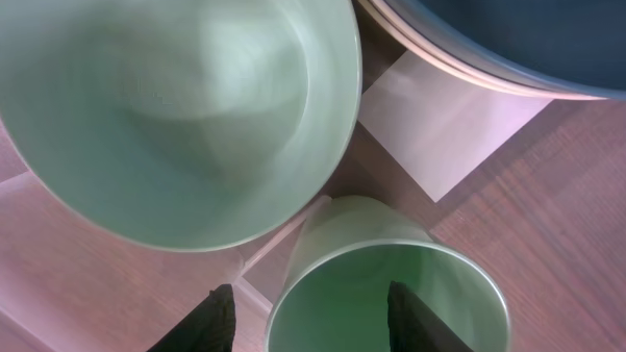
> Tell me if the spot at pixel [431, 169] is beyond 4.5 inches from the camera. Answer yes or no.
yes
> how about the spot at pixel [603, 242], is it farther than 4 inches from the camera
Answer yes or no.
yes
> Tell me how far into the scene the spot at pixel [594, 181] sits, measured from the camera.
7.7 inches
> how far apart the spot at pixel [431, 169] and the spot at pixel [30, 24]
7.2 inches
> I'd like the distance from the camera to the spot at pixel [30, 24].
4.4 inches
> How far off is the spot at pixel [99, 302] from whoever took this picture?
8.0 inches
> Could you check which is nearer to the camera, the spot at pixel [71, 232] or the spot at pixel [435, 325]?
the spot at pixel [435, 325]
